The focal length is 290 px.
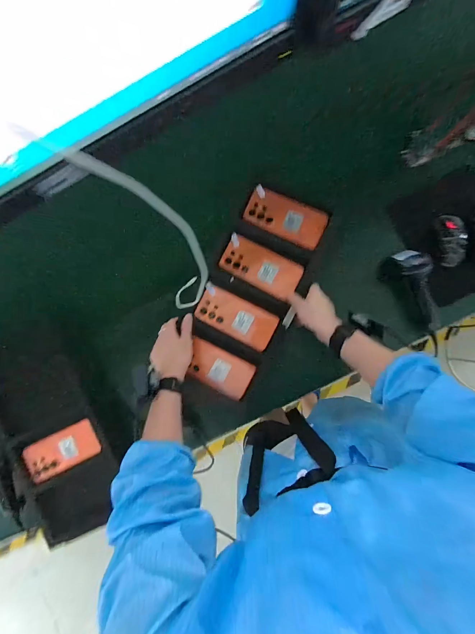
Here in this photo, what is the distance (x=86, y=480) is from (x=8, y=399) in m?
0.263

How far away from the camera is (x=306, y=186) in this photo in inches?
23.94

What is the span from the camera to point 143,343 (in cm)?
71.3

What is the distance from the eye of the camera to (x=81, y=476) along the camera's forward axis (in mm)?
691

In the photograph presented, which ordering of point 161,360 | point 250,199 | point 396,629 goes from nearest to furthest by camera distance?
point 396,629 < point 161,360 < point 250,199

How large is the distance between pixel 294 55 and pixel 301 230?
0.291m

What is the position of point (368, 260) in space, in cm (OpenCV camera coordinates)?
(30.1, -13.0, 66.2)

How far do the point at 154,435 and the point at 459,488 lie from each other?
1.252 feet

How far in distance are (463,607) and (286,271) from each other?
0.517 m

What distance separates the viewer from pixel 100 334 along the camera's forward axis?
66.0 centimetres

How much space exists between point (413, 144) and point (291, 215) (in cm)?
30.7

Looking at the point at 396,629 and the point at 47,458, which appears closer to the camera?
the point at 396,629

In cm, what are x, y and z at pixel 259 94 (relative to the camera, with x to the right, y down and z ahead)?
(4.1, -40.9, 52.8)

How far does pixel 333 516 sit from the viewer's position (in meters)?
0.301

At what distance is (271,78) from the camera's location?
0.513 meters

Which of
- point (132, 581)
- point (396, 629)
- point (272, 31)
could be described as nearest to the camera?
point (396, 629)

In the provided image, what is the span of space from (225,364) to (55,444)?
41.4 centimetres

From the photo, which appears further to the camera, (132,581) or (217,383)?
(217,383)

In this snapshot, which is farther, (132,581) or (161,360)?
(161,360)

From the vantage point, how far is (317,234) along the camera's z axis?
60.8cm

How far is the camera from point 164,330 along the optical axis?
595 millimetres

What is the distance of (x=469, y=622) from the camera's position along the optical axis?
0.182 m

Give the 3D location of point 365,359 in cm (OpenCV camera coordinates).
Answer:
(20.3, 6.7, 45.3)
